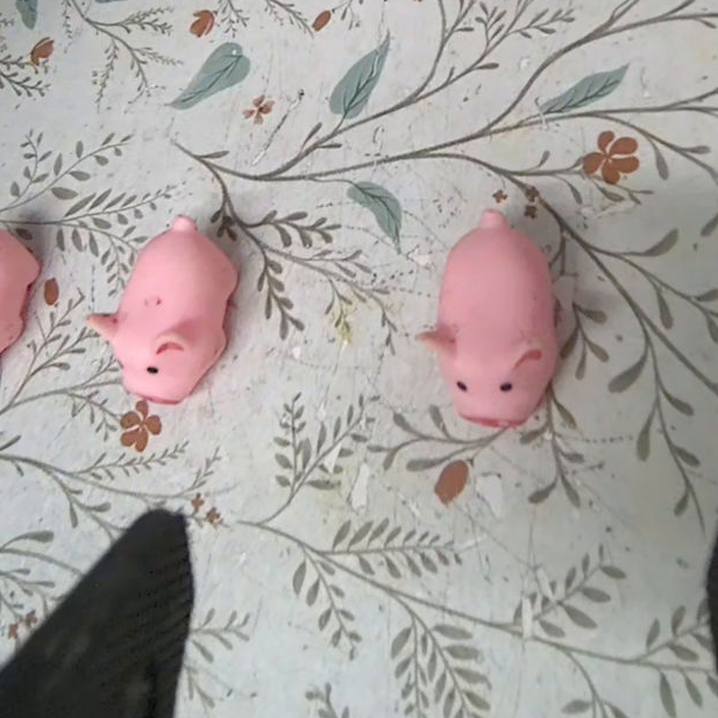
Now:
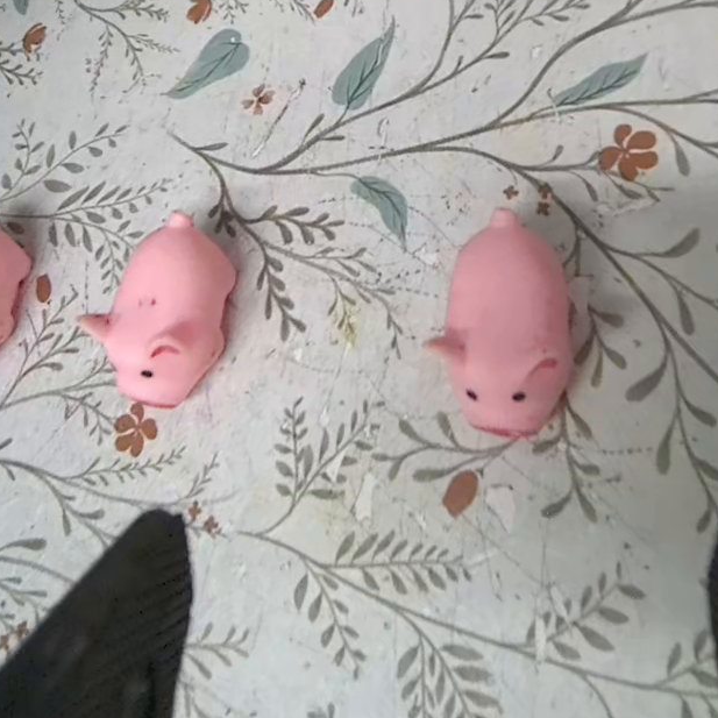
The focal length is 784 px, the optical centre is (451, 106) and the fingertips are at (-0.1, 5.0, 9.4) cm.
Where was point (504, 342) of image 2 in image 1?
[492, 337]
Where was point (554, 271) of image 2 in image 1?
[540, 270]
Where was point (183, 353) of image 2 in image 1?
[187, 350]
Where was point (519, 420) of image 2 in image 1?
[506, 410]
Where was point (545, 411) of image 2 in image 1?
[531, 402]
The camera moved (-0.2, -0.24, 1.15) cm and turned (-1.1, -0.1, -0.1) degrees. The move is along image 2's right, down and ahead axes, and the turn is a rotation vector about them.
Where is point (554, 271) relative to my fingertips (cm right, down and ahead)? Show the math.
Same point in image 1: (540, 270)
Lens distortion: small, but non-square pixels can throw off triangulation
Depth by eye ≈ 19.2 cm
Right of the camera ≈ 2.5 cm
Down from the camera ≈ 3.8 cm
Offset = (right, down, depth) - fingertips = (2.5, 3.8, 19.2) - (-0.1, 5.0, 9.4) = (2.6, -1.2, 9.8) cm
Between the fingers? no
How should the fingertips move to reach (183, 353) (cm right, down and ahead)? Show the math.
Same point in image 1: (187, 350)
Lens distortion: small
Corrected for the turn = (187, 350) rotated by (1.1, 0.1, 0.1) degrees = (190, 333)
Shift in y = 333 - 353 = -20 px
Pixels from centre = 333 - 106 = 227 px
Depth = (focal length * move down - pixels from centre * move ahead) / shift = (784 * (-0.24) - 227 * 1.15) / (-20) = (-188.16 - 261.05) / (-20) = -449.21 / (-20) = 22.5 cm
Right of the camera ≈ -7.6 cm
Down from the camera ≈ 6.6 cm
Offset = (right, down, depth) - fingertips = (-7.6, 6.6, 22.5) - (-0.1, 5.0, 9.4) = (-7.5, 1.6, 13.1) cm
Between the fingers? no
